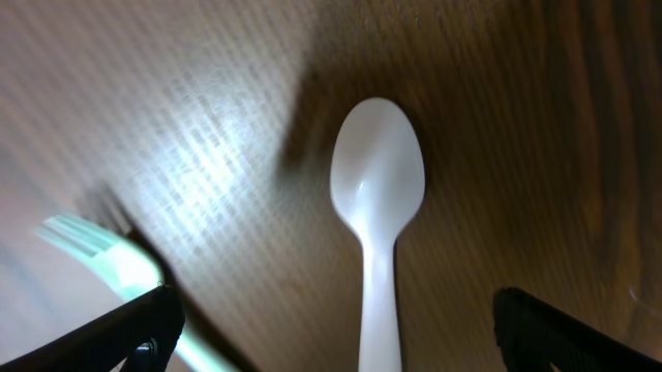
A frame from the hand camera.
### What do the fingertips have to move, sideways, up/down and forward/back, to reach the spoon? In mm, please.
Right: 17mm, up: 22mm, forward: 43mm

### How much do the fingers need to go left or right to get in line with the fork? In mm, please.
Left: 94mm

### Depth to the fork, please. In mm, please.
143mm

